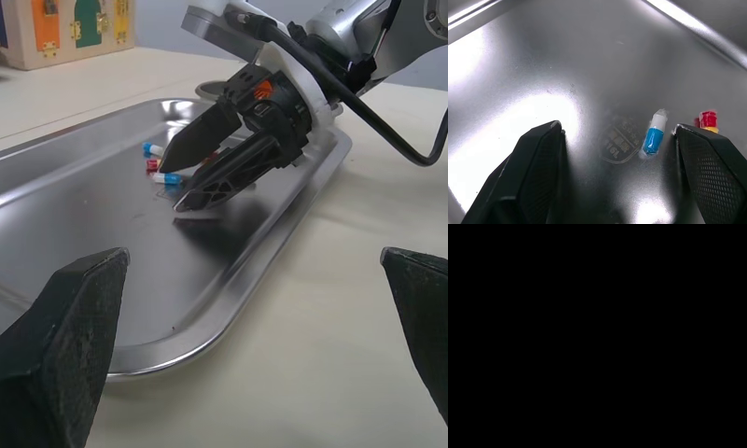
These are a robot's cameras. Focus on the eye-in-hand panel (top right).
Q1. Is the distance from the camera to the red-yellow capsule at <708, 119> greater than the distance to pixel <651, 46>?
A1. No.

Q2. Can you tell how far the blue-white capsule at <653, 136> is from the camera?
A2. 0.097 meters.

Q3. the depth at pixel <584, 17>?
A3. 0.135 meters.

Q4. Length of the straight line joining the red-yellow capsule at <708, 119> and the blue-white capsule at <653, 136>?
A4. 0.031 meters.

Q5. Pixel <604, 118> and pixel <658, 15>: which one is nearer to the camera?
A5. Pixel <604, 118>.

Q6. How far back from the lens is pixel <737, 56>?
A6. 0.125 meters.

Q7. Does pixel <490, 23> lie beyond 0.06 meters of the camera?
A7. Yes.

Q8. What's the as-the-crow-flies distance from pixel <737, 56> to pixel <566, 53>?
A8. 0.105 meters.

